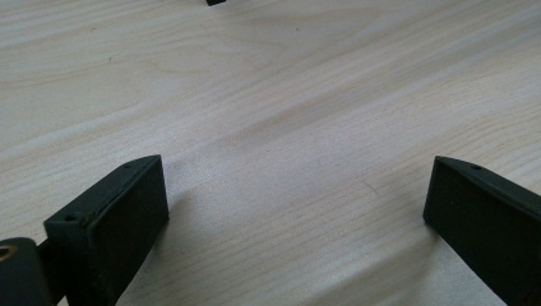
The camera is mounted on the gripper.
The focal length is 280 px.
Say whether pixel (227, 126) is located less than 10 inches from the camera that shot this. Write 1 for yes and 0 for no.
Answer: 1
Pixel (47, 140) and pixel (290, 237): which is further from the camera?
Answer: It would be pixel (47, 140).
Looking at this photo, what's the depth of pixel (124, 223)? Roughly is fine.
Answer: It's 3 inches away.
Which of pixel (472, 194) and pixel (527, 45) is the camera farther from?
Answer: Pixel (527, 45) is more distant.
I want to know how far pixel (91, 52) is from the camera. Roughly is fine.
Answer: 8 inches or so.
